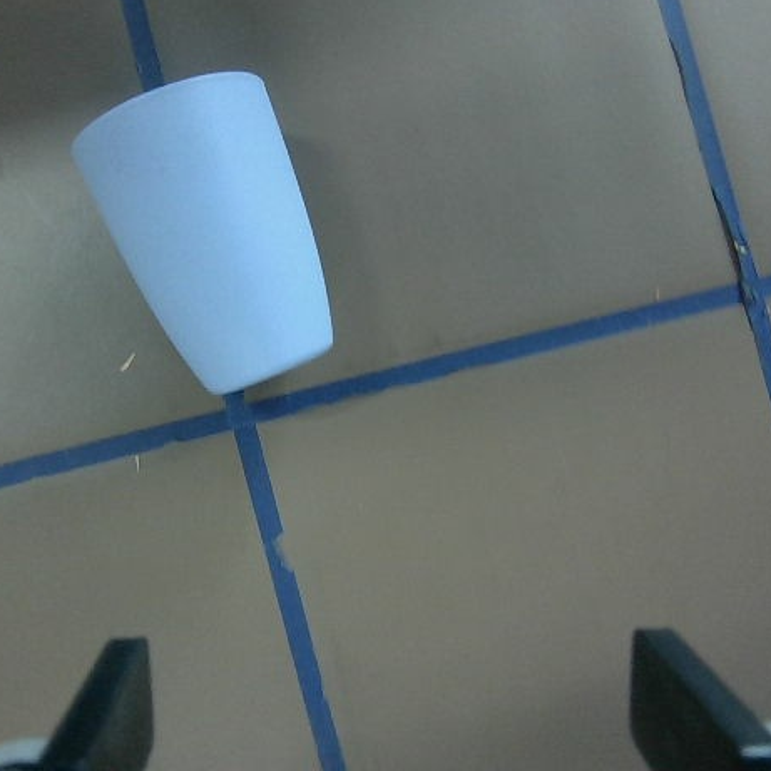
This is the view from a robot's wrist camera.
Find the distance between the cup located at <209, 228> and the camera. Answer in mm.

273 mm

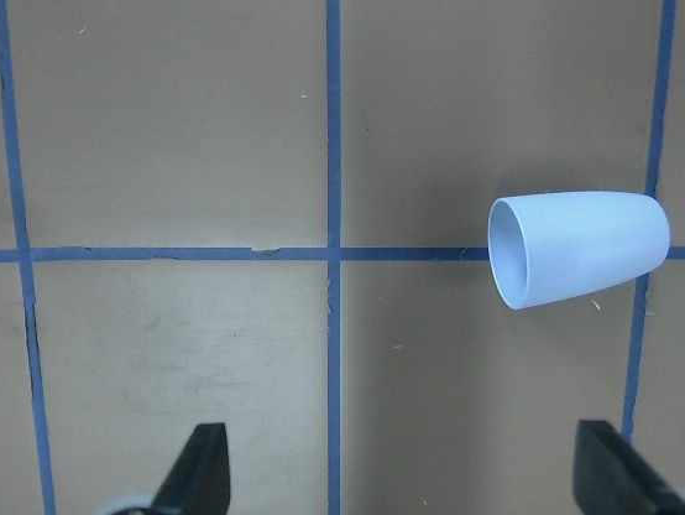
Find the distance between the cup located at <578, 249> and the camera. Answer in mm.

377 mm

